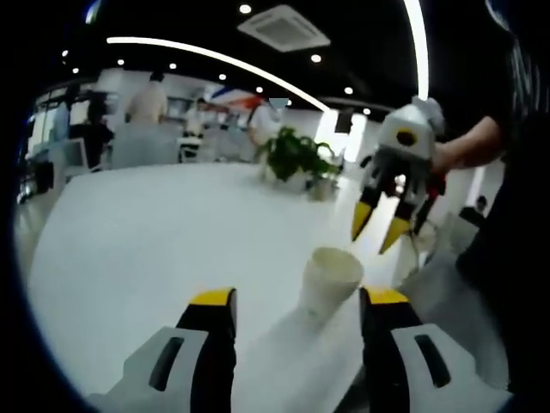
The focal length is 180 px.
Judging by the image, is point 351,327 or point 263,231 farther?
point 263,231

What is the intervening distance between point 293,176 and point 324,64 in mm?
3627

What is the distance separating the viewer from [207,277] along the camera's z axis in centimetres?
27.2

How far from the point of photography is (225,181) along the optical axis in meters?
0.801

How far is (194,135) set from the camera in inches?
130.03

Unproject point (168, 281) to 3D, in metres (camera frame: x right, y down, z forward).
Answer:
(-0.203, 0.113, 0.230)

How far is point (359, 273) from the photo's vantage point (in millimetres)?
215

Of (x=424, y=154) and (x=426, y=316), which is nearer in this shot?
(x=424, y=154)

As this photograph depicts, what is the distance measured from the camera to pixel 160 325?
156mm

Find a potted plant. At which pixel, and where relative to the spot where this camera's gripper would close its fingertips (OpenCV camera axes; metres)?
(296, 159), offset (0.014, -0.283, 0.672)

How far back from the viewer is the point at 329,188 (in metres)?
0.870

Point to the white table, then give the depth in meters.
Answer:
[155, 232], 0.325 meters

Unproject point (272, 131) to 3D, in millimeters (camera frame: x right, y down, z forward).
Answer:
(-195, -729, 1539)

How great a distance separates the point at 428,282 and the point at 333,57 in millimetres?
3840

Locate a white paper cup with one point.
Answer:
(331,277)

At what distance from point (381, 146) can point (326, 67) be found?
4.150 metres

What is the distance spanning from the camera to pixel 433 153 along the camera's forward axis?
170 millimetres

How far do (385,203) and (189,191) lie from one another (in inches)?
49.85

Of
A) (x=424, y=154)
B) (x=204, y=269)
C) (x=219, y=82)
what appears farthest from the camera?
(x=219, y=82)

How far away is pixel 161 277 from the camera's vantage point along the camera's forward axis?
0.231m
